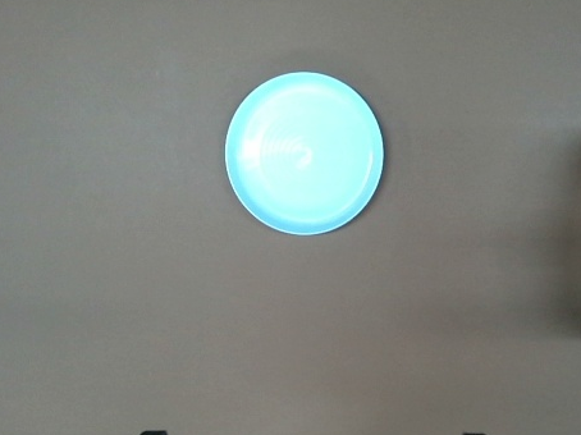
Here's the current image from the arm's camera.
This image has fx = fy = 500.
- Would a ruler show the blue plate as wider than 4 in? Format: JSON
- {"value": true}
